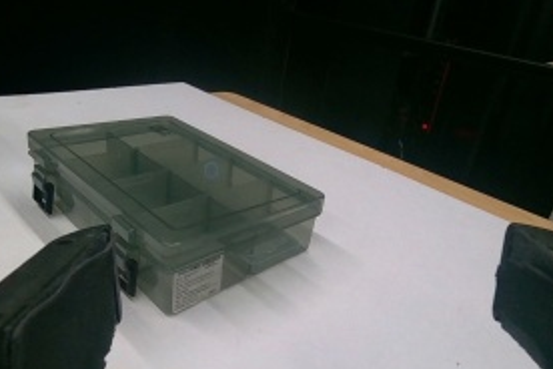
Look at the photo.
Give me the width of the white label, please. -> about 3.2 cm
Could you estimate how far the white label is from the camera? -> about 25.0 cm
